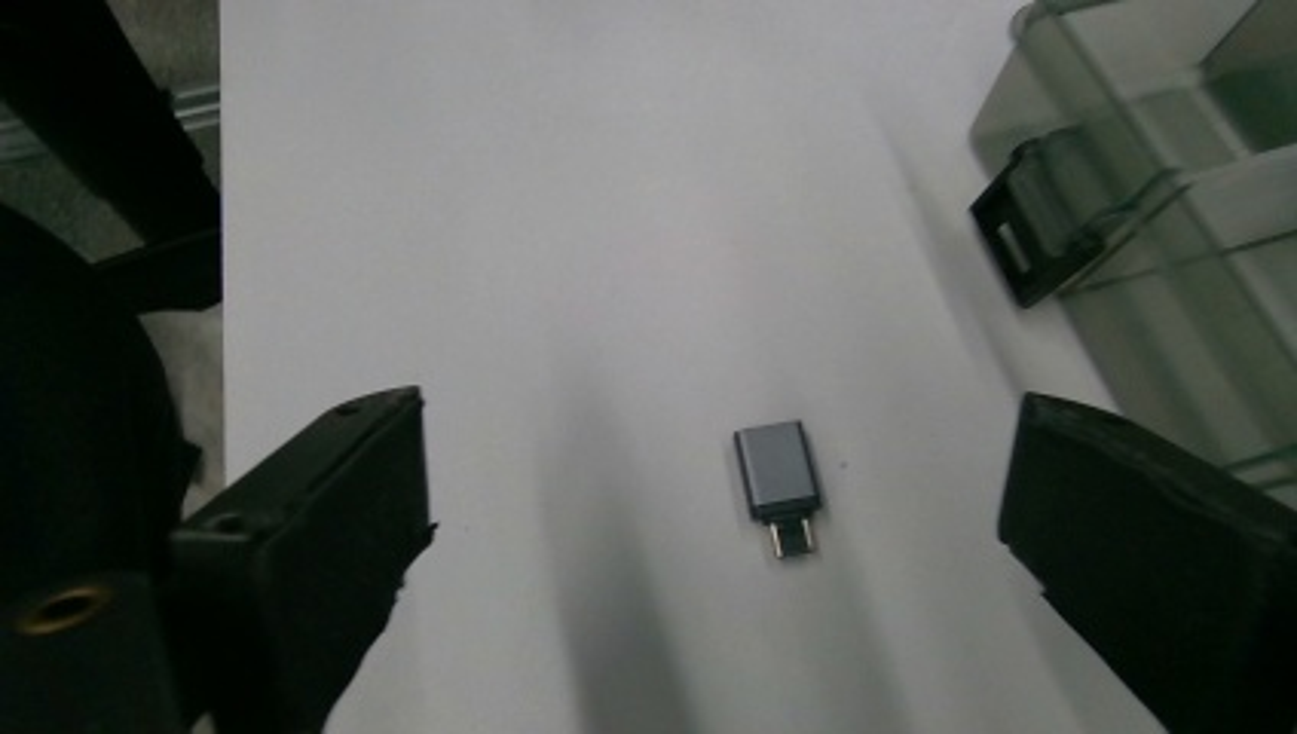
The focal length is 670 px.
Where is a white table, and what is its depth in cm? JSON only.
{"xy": [536, 230], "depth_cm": 16.7}
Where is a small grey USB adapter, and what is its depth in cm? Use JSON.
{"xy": [781, 469], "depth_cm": 13.4}
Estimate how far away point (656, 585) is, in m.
0.134
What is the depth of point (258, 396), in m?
0.155
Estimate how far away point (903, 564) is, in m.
0.132
